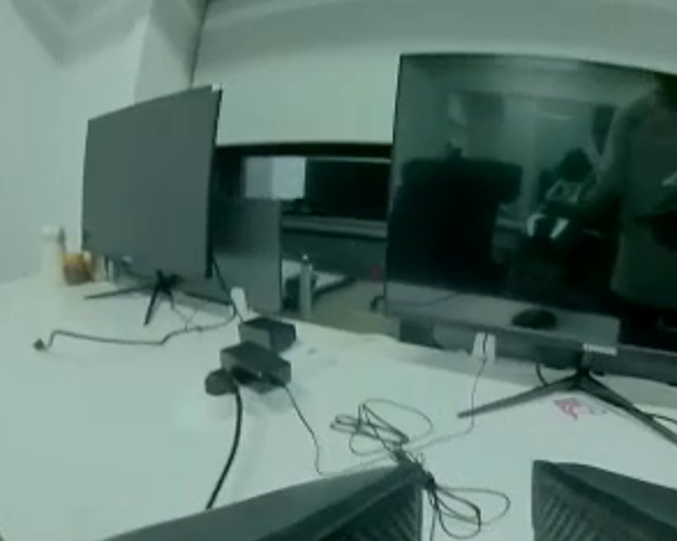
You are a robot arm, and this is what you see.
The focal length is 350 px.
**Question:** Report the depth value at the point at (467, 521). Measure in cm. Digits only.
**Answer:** 26.0

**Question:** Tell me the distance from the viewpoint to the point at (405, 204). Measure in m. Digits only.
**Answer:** 0.462

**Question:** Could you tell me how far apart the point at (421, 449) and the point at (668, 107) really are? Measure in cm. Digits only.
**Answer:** 49.9

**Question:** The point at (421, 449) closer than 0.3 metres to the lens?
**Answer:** no

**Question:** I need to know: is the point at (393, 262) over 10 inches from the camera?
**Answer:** yes

